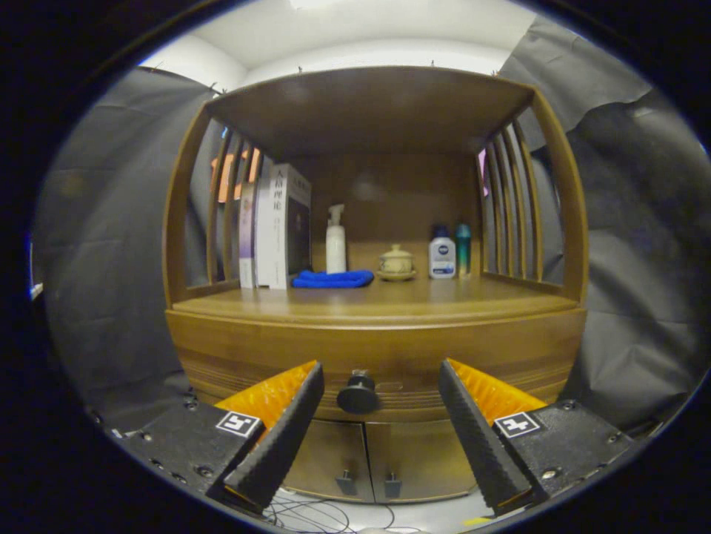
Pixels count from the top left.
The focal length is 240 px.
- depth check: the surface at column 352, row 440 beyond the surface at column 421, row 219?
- No
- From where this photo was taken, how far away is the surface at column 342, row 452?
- 24.3 cm
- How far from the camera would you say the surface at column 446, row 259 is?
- 53.3 cm
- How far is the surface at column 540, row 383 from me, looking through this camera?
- 19.6 cm
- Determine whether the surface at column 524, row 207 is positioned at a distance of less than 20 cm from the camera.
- No
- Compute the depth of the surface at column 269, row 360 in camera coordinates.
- 24.0 cm
